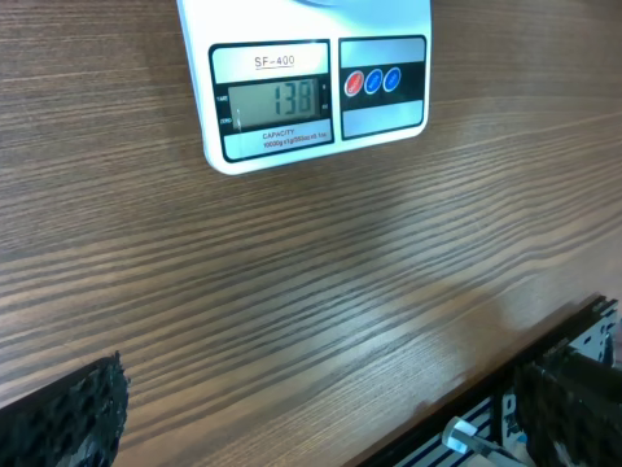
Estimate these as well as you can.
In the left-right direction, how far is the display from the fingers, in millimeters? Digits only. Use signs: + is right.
-31
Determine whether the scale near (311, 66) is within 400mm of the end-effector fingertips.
Yes.
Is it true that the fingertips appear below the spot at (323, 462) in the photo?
No.
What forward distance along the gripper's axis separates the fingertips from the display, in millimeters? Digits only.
149
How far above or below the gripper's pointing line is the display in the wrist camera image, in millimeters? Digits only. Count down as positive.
-38
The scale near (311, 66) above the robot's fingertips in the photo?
Yes.
